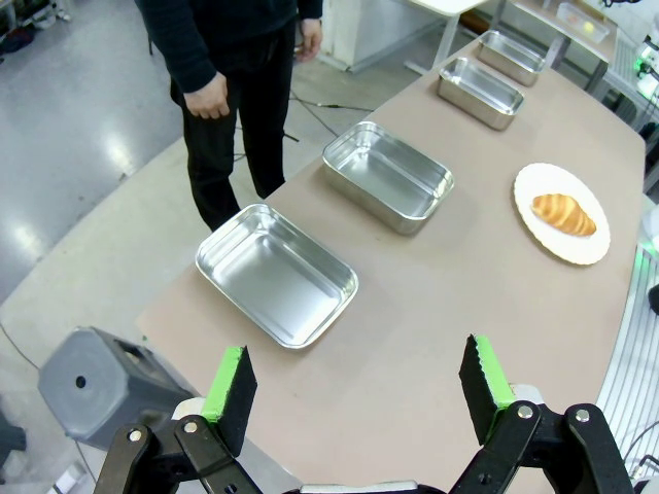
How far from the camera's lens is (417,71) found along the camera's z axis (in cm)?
217.2

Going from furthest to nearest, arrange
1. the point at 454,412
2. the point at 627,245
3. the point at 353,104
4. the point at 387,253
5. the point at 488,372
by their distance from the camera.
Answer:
the point at 353,104 > the point at 627,245 > the point at 387,253 > the point at 454,412 > the point at 488,372

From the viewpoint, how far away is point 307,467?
386mm

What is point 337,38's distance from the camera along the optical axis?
2039 mm

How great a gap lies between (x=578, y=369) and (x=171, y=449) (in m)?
0.578

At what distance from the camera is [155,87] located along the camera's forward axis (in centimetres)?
202.7

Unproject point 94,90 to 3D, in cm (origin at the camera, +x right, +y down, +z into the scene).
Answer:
(-160.4, -110.7, 201.8)

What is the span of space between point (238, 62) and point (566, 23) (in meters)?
1.747

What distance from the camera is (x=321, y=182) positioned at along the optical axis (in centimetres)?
58.8

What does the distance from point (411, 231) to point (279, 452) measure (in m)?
0.350

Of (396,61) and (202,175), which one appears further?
(396,61)

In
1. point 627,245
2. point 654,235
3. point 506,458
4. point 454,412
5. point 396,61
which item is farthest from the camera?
point 396,61

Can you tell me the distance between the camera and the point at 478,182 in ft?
2.045

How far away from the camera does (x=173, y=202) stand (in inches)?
64.89

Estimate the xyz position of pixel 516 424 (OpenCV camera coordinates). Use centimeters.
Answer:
(5.0, 4.6, 8.4)

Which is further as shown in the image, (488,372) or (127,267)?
(127,267)

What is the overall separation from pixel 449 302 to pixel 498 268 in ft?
0.358

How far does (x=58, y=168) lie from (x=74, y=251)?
0.624 meters

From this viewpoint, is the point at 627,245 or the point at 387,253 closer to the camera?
the point at 387,253

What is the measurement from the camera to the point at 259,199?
5.461 ft

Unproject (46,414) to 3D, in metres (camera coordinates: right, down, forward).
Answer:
(-1.157, 0.660, 1.108)

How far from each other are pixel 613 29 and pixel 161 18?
2.377 meters

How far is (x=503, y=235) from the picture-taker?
0.570 m
